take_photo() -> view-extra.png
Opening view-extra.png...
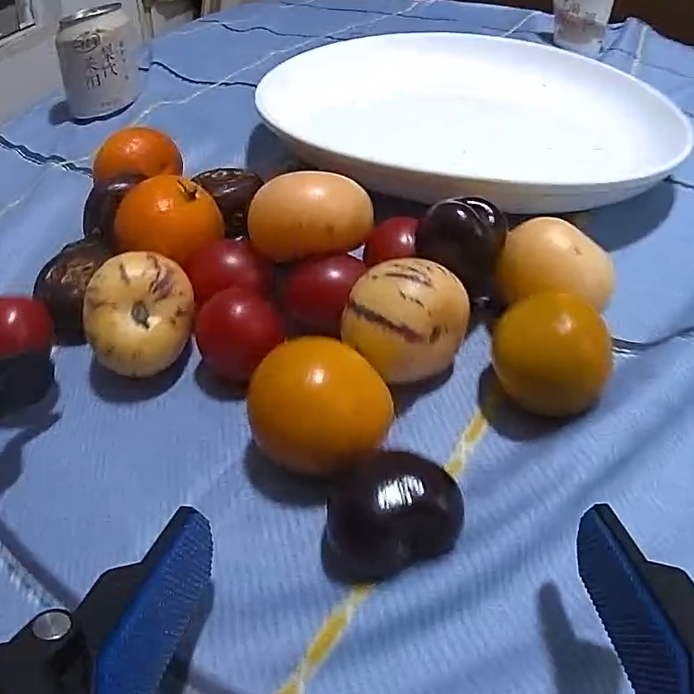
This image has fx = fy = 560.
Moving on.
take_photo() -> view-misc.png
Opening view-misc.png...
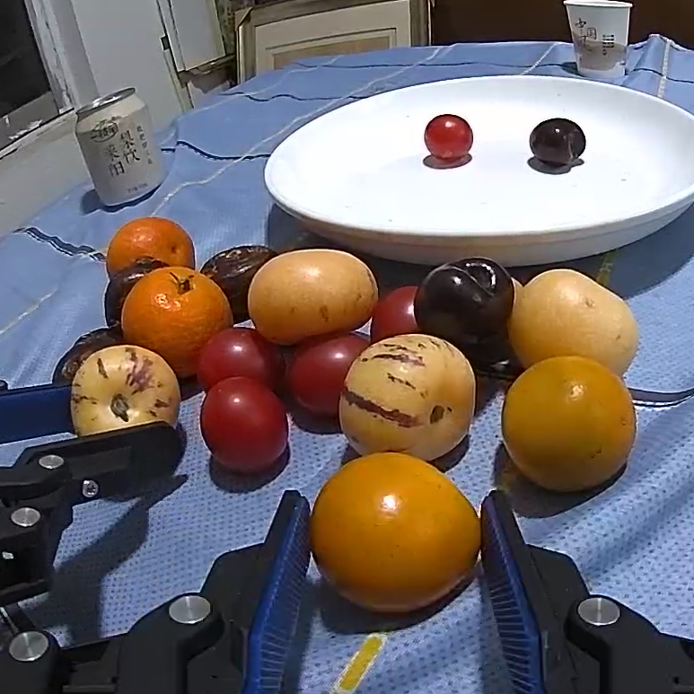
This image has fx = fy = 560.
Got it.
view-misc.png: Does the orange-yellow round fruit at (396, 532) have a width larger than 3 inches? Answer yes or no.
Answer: no
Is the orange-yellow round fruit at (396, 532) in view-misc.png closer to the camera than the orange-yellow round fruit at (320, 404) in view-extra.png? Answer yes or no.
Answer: yes
